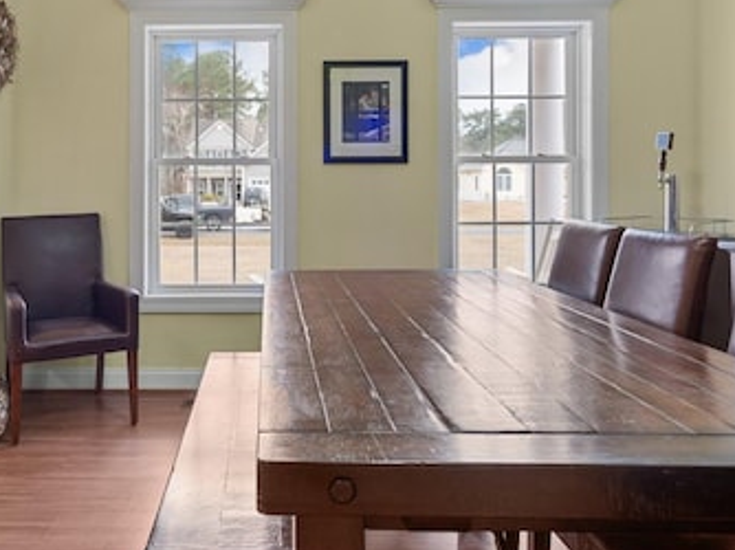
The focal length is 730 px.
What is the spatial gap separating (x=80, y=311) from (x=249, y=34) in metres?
1.86

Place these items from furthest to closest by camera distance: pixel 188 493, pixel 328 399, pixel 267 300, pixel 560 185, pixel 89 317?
1. pixel 560 185
2. pixel 89 317
3. pixel 267 300
4. pixel 188 493
5. pixel 328 399

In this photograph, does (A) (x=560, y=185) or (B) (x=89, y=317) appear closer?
(B) (x=89, y=317)

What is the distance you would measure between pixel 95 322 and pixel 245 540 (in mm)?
2524

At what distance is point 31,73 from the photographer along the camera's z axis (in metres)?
3.85

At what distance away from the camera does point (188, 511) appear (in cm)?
161

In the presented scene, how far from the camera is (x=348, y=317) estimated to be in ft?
6.63

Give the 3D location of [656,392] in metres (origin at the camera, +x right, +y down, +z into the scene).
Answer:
(0.49, 0.20, 1.38)

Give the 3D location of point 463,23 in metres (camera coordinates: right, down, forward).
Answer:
(0.54, -1.46, 4.18)

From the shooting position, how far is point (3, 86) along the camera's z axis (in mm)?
3590

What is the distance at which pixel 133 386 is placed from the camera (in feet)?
11.7

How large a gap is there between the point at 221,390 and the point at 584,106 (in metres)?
2.90

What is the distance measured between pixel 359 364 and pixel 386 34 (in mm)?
3036

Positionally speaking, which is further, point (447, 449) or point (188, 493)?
point (188, 493)

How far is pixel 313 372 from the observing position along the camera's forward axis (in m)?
1.42

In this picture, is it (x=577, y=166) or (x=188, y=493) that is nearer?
(x=188, y=493)

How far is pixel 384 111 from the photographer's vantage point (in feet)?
13.6

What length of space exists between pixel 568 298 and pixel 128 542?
66.3 inches

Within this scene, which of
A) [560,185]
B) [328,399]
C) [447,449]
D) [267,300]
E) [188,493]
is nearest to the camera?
[447,449]

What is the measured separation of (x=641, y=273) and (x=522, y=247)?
7.10ft

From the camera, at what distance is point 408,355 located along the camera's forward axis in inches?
63.2

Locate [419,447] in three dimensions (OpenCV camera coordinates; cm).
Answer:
(6, 23, 106)

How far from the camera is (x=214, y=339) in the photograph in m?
4.22
